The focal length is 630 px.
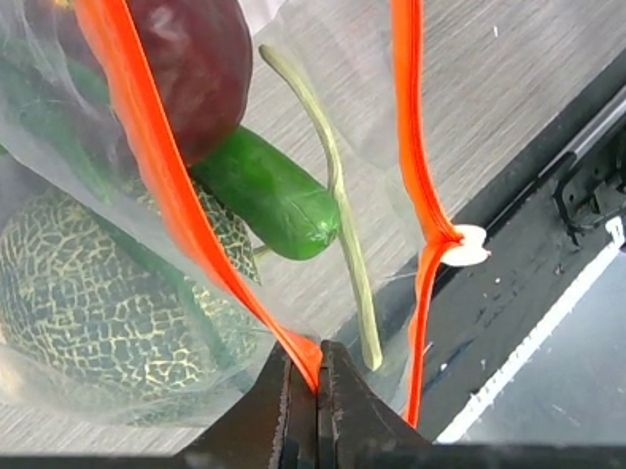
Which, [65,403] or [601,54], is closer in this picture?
[65,403]

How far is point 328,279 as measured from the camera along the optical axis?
1.403 feet

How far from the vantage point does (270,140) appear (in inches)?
15.34

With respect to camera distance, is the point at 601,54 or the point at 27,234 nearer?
the point at 27,234

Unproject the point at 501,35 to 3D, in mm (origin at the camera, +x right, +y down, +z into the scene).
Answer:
(144, -151, 482)

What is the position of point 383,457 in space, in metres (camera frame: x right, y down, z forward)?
(0.004, 0.013, 0.035)

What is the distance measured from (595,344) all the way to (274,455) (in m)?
0.620

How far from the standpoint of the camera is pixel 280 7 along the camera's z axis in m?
0.379

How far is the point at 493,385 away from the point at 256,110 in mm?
323

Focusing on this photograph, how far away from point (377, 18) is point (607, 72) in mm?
270

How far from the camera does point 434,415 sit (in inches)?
19.79

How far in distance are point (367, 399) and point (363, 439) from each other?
0.052 feet

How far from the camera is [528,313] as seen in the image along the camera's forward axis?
548 mm

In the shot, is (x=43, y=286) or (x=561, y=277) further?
(x=561, y=277)

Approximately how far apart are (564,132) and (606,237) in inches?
4.70

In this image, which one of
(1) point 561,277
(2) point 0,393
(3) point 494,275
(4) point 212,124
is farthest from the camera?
(1) point 561,277

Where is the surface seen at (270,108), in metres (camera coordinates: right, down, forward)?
(-0.025, -0.076, 0.386)

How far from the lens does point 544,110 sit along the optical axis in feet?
1.713

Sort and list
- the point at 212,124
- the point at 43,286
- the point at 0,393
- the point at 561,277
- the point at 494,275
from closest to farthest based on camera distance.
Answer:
the point at 212,124 → the point at 43,286 → the point at 0,393 → the point at 494,275 → the point at 561,277

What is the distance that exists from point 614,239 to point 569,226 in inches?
3.14

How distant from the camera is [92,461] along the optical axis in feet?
0.111

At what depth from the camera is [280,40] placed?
0.383 meters

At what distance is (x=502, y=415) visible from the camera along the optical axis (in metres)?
0.553
